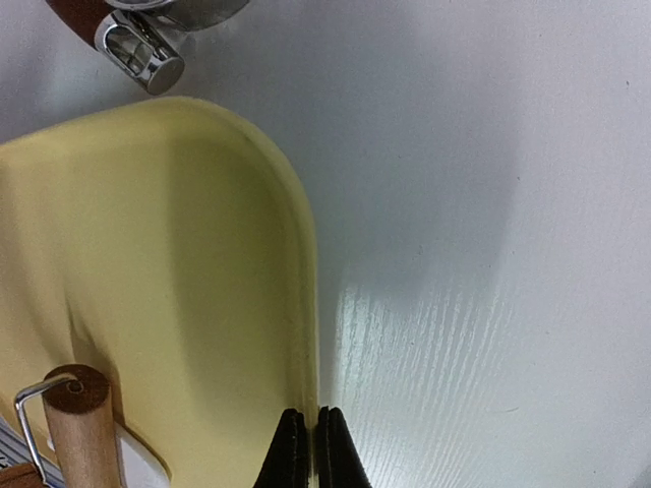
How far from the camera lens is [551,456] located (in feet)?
0.504

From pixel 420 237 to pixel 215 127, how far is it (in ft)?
0.274

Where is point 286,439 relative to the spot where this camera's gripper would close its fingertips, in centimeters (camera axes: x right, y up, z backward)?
(-1.0, 0.4, 1.8)

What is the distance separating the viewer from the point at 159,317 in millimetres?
136

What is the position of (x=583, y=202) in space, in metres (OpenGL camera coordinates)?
(0.108, 0.017, -0.115)

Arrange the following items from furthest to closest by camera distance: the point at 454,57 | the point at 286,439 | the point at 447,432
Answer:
the point at 447,432
the point at 454,57
the point at 286,439

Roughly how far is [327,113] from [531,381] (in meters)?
0.152

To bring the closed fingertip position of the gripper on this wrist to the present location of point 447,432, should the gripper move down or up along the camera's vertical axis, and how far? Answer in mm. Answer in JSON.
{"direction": "down", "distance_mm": 44}

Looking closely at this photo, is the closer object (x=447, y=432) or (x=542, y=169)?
(x=542, y=169)

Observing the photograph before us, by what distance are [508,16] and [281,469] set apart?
0.160 m

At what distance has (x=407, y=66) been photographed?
11.0 cm

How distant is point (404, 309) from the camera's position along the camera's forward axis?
136 mm

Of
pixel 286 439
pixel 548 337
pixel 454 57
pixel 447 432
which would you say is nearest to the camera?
pixel 286 439

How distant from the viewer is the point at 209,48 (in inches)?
4.53

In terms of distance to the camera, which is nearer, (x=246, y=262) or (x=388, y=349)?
(x=246, y=262)

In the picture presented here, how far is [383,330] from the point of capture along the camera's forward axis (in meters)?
0.139

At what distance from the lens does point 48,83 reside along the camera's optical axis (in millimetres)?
125

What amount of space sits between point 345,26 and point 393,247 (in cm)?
8.4

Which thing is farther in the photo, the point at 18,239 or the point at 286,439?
the point at 18,239

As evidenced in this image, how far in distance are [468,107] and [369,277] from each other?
0.074 metres

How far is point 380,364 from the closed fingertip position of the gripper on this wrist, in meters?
0.056

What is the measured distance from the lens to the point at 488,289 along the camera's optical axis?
129mm

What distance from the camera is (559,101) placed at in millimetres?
105

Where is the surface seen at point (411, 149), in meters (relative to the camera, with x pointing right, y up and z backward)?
(0.033, 0.034, -0.119)

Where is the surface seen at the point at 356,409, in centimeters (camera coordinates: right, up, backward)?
(1.8, -7.8, -15.3)

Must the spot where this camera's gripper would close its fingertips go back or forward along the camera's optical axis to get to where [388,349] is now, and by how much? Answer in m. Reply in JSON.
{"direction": "forward", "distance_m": 0.048}
